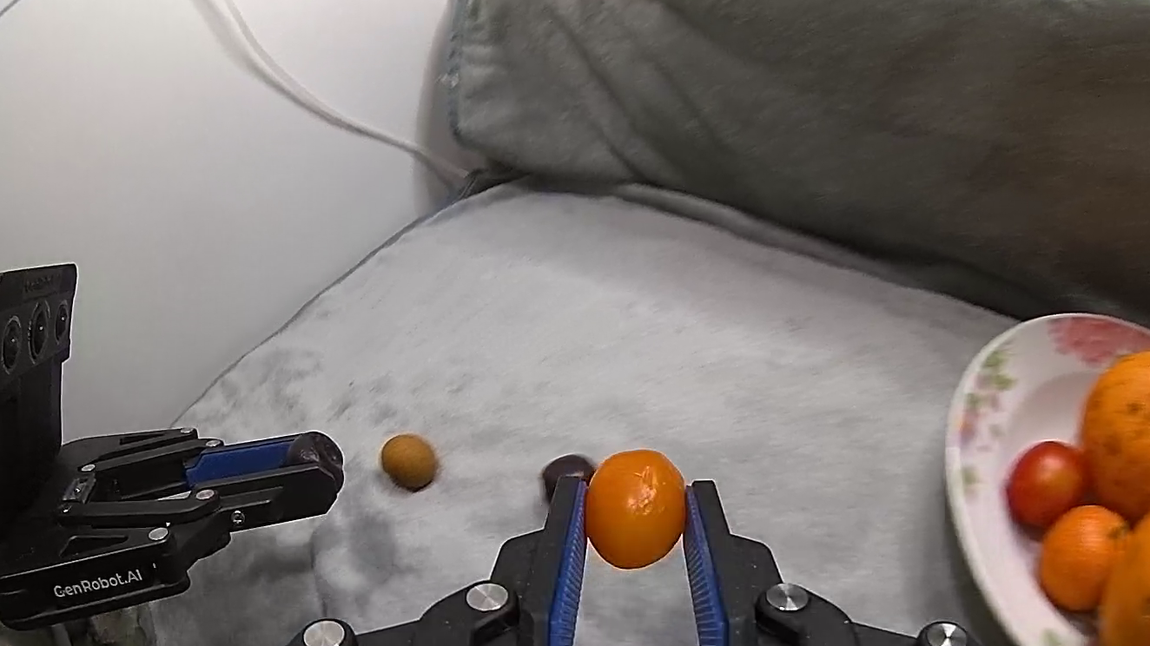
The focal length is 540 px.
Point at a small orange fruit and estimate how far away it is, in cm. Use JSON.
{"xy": [637, 503], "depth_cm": 11.1}
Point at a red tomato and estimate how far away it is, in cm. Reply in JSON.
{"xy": [1047, 484], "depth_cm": 14.1}
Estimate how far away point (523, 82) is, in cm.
38.6
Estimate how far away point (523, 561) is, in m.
0.092
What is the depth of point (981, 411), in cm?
17.2
